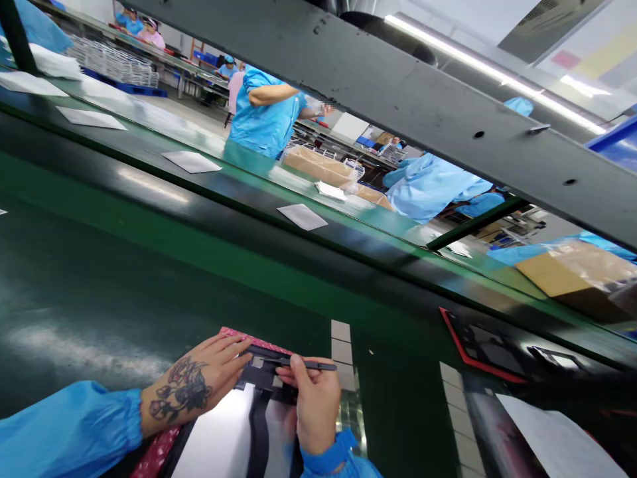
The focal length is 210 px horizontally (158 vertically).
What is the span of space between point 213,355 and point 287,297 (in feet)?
0.68

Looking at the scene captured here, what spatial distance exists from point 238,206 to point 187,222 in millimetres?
222

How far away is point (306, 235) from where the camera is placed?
0.69 metres

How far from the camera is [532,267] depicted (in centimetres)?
199.6

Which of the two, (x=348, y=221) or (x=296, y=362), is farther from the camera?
(x=348, y=221)

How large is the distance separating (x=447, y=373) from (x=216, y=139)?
1829 millimetres

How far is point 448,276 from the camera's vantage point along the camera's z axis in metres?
1.27

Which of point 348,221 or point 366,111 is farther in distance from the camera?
point 348,221

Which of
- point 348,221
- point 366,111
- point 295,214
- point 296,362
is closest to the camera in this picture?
point 366,111

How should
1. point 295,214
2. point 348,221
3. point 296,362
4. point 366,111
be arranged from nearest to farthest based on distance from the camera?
point 366,111
point 296,362
point 295,214
point 348,221

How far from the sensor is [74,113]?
597 mm

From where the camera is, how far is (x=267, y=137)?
120.3 cm

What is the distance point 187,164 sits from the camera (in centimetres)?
71.5

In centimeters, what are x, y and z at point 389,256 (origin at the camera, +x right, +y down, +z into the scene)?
(34.8, 11.5, 114.2)

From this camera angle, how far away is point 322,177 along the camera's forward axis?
51.70 inches

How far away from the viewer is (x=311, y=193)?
106.9 centimetres

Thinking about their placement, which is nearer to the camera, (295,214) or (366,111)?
(366,111)

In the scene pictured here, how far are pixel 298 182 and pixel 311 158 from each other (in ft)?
1.98

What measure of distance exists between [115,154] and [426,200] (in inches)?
72.40

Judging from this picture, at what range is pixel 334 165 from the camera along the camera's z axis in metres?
1.62

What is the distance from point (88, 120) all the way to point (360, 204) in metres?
1.30

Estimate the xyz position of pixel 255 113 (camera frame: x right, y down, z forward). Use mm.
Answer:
(-356, -938, 1097)

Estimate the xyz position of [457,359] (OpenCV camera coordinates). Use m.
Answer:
(0.347, 0.412, 0.609)
